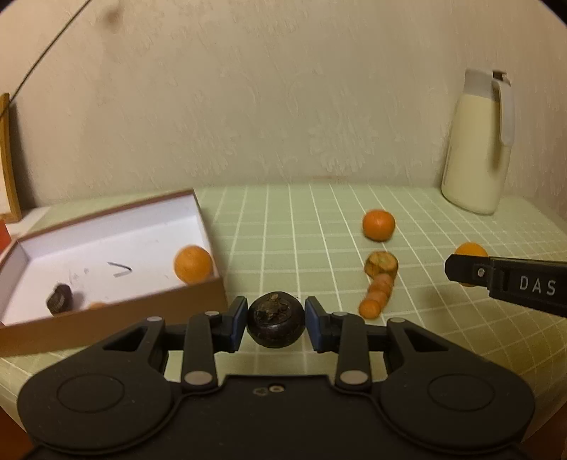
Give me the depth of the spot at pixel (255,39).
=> 360 mm
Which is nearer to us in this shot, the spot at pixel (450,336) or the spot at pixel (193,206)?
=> the spot at pixel (450,336)
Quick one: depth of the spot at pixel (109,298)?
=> 241 mm
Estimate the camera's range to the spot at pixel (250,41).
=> 362 mm
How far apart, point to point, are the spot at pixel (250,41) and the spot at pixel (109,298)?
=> 447 mm
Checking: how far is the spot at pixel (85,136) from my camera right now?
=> 425 mm
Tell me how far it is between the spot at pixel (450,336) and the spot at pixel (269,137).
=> 424 mm
